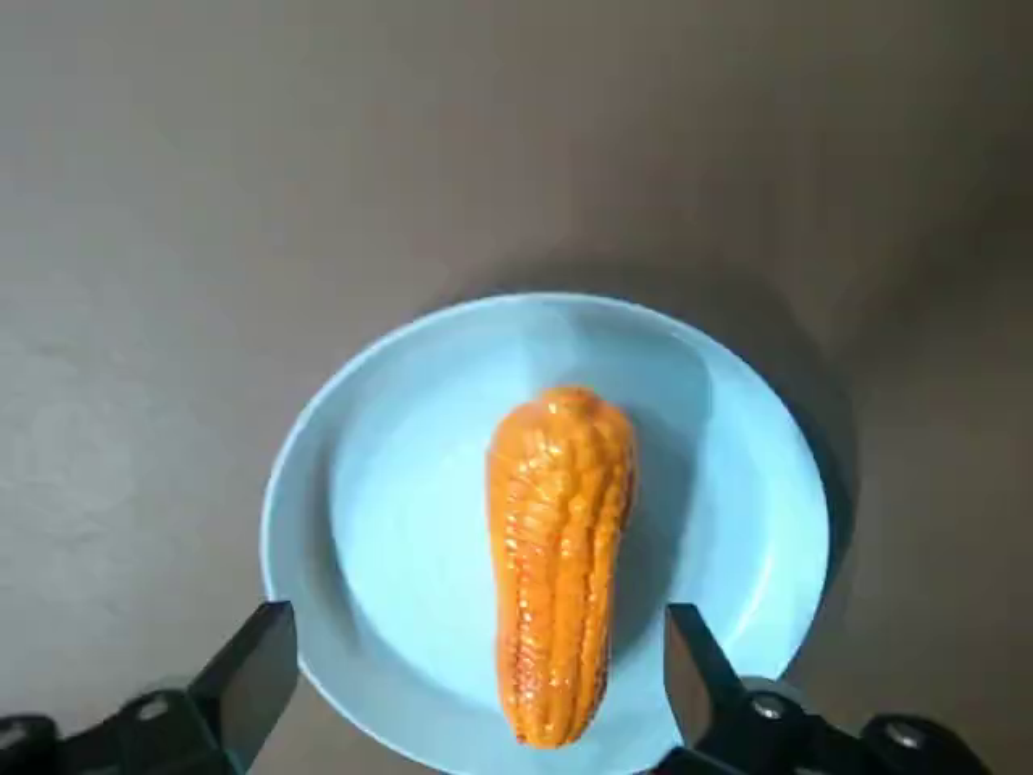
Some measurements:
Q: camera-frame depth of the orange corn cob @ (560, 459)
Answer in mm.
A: Close to 161 millimetres.
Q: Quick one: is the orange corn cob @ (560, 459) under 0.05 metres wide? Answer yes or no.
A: yes
